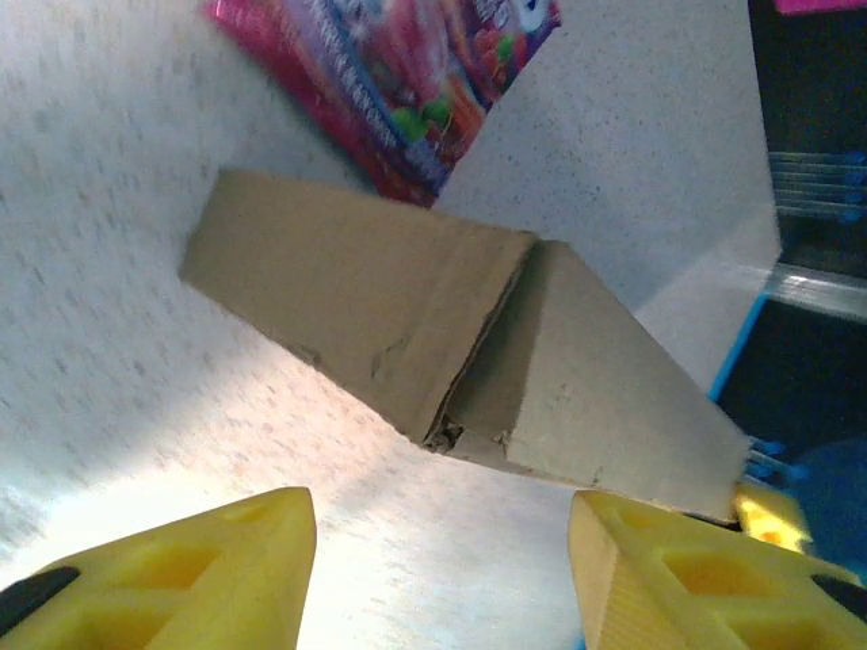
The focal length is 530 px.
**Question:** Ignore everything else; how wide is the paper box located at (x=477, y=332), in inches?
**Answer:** 2.0 in, roughly.

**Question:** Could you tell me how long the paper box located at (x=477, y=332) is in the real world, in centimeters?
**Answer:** Probably 22.1 cm.

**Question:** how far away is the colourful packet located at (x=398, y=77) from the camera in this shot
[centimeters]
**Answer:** It's about 21.6 cm away.

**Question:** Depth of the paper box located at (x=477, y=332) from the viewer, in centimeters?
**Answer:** About 11.4 cm from the camera.

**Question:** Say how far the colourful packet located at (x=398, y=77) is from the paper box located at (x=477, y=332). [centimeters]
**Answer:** Close to 14.7 cm.

